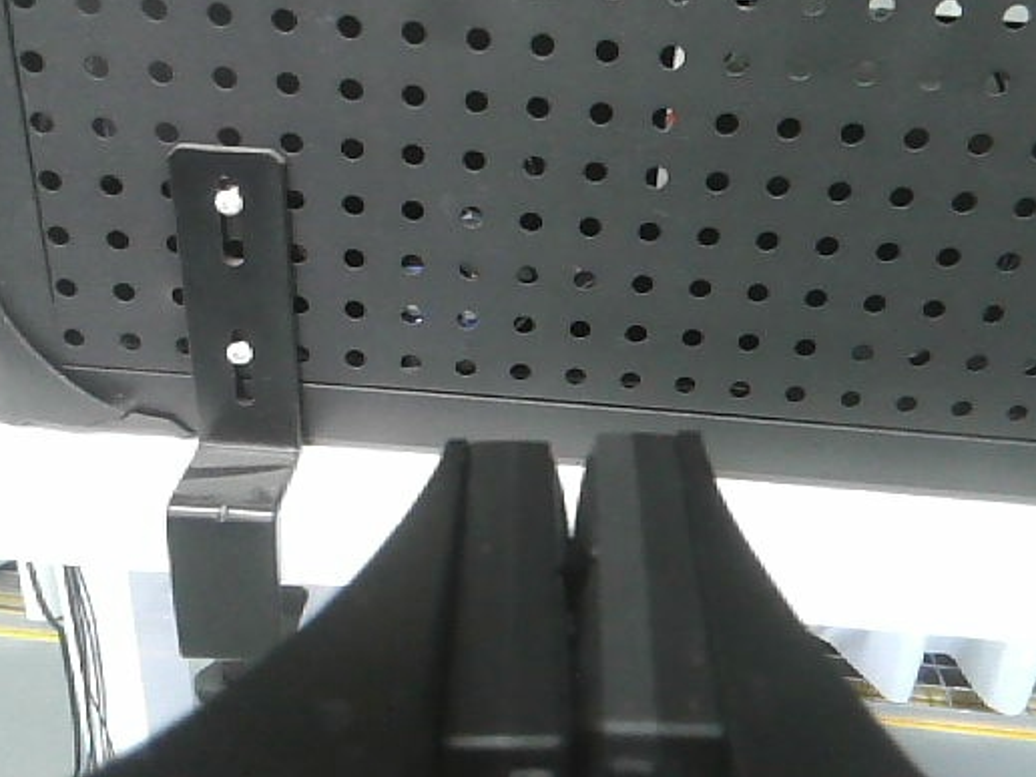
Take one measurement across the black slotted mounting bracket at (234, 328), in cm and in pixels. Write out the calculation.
Physical span ≈ 14.5 cm
Endpoints: (234, 147), (234, 657)
Span in pixels = 657 − 147 = 510 px
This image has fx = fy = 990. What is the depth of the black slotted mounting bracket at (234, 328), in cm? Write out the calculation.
Distance = focal length × physical span / span in pixels = 990 × 14.5 / 510 = 28.1 cm
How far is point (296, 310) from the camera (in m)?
0.277
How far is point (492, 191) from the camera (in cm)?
25.8
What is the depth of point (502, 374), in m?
0.283
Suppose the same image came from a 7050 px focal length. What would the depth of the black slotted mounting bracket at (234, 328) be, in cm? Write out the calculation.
Distance = focal length × physical span / span in pixels = 7050 × 14.5 / 510 = 200.4 cm
